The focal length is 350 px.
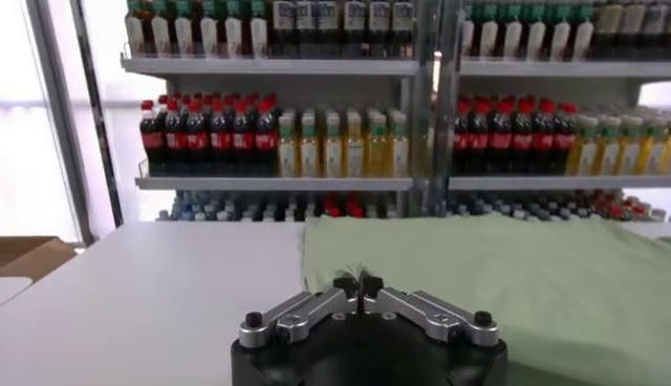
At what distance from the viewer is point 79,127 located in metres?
1.689

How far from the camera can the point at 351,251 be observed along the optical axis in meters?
0.495

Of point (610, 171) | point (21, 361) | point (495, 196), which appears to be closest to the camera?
point (21, 361)

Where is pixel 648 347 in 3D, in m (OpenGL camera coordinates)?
(0.290, -0.138, -0.318)

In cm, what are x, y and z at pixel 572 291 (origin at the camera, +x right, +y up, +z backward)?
(28.3, -11.0, -40.8)

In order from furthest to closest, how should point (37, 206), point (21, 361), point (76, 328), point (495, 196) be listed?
point (37, 206) > point (495, 196) > point (76, 328) > point (21, 361)

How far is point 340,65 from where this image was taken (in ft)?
3.320

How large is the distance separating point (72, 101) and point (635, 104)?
2.517m

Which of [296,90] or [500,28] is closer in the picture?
[500,28]

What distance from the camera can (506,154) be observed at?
3.683ft

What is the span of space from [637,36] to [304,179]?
1.121 meters

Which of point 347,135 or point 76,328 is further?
point 347,135

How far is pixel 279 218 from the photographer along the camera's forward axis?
1.227 meters

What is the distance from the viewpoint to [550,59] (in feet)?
3.510

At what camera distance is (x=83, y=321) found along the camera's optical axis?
0.353m

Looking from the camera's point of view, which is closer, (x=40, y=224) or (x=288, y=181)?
(x=288, y=181)

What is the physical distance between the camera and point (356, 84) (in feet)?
4.457

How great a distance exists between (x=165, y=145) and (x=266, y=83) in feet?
1.512

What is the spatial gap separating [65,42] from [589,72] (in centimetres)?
209.7

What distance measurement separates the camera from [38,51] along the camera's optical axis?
1.539 m

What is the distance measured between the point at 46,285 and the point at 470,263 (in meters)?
0.533

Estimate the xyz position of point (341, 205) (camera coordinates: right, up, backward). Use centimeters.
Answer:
(2.0, -2.3, -124.0)

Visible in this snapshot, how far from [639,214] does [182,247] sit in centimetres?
142.1
